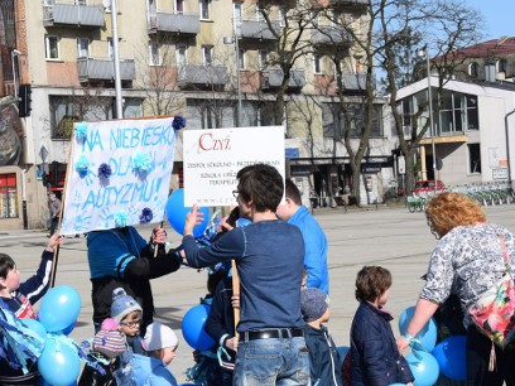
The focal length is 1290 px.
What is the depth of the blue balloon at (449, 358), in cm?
743.4
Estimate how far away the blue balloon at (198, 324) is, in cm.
760.9
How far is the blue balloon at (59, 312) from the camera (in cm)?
782.8
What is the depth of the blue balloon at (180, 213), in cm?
850.8
